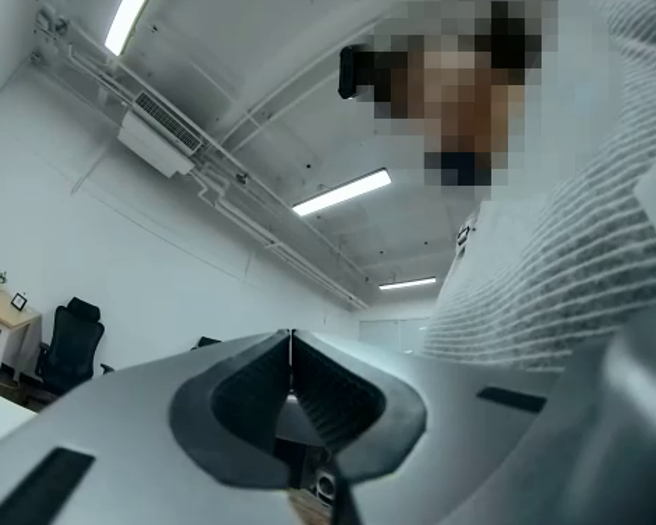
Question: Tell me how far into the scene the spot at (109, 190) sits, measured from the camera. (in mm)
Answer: roughly 1499 mm

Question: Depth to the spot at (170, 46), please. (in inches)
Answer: roughly 39.5 in

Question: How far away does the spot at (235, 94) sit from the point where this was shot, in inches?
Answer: roughly 64.5 in

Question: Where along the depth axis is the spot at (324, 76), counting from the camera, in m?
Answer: roughly 1.561 m

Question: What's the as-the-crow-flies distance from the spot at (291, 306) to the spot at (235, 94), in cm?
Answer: roughly 359.0 cm

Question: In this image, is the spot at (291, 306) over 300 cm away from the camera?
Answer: yes

